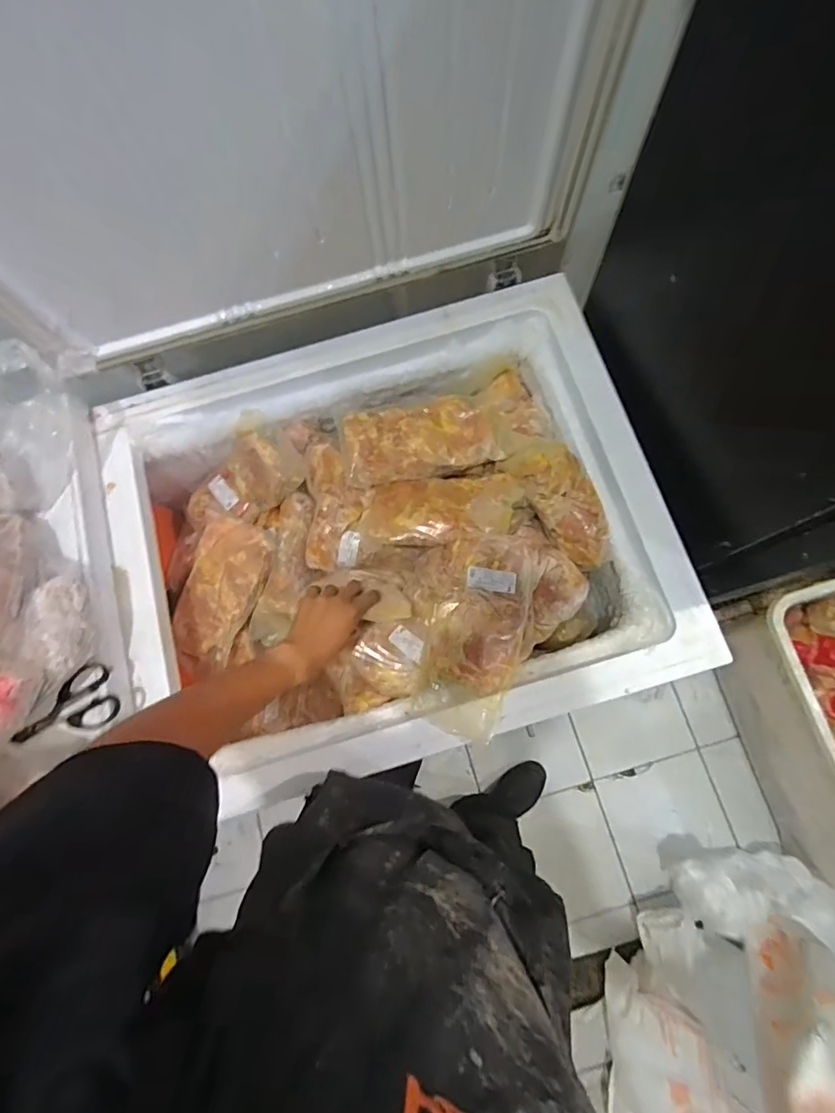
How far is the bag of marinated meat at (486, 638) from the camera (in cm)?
75.6
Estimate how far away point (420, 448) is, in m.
0.834
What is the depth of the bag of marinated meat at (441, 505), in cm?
84.0
